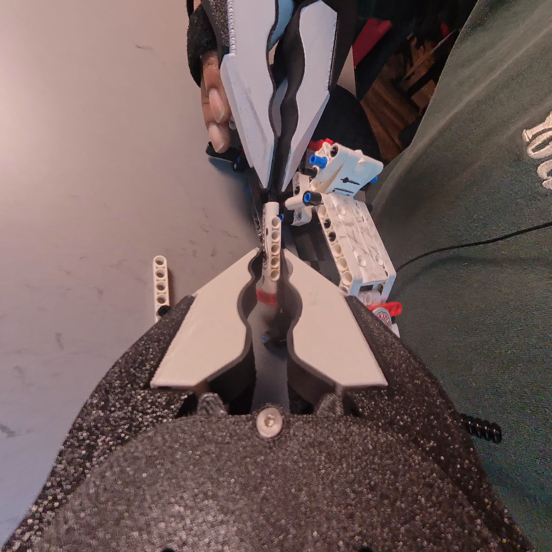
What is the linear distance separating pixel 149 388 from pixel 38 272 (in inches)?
4.23

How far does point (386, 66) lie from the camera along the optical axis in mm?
2648

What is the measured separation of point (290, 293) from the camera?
0.335 feet

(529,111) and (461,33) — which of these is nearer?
(529,111)

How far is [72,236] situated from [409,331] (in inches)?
9.12

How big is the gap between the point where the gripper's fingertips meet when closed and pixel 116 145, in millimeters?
128

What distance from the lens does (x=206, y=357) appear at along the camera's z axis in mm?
71

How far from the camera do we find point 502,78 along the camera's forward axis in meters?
0.156

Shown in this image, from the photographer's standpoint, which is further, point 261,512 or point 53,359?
point 53,359

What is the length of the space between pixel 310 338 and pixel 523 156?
17.0cm

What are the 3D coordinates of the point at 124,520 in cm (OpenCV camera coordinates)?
(-2.6, 4.1, 3.9)

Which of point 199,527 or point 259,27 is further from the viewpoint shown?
point 259,27

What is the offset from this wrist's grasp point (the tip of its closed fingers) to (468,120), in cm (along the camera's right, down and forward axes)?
(13.8, -9.8, 1.4)

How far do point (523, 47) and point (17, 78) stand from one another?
315 millimetres

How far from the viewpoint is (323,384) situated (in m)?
0.067

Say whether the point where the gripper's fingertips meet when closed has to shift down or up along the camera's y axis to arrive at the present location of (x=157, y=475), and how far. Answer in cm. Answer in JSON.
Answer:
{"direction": "down", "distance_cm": 5.2}

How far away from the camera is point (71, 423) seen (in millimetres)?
110

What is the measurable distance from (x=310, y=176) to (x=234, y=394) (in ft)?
0.383

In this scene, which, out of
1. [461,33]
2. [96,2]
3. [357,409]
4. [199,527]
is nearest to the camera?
[199,527]

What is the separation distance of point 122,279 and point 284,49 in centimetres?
16.4

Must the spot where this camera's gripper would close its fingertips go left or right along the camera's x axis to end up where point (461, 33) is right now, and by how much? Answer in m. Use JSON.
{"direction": "right", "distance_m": 0.163}

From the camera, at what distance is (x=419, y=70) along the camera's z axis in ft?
8.504

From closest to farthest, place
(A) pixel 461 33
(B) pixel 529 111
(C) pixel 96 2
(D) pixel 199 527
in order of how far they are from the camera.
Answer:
(D) pixel 199 527 < (B) pixel 529 111 < (C) pixel 96 2 < (A) pixel 461 33

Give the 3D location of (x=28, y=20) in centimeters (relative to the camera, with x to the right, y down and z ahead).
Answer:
(-15.4, -15.8, 14.4)

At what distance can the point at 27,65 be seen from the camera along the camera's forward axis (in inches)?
5.42

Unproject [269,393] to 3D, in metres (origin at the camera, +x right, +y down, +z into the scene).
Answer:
(-0.005, 0.085, 0.169)

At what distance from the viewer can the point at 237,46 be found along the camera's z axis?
11.2 centimetres
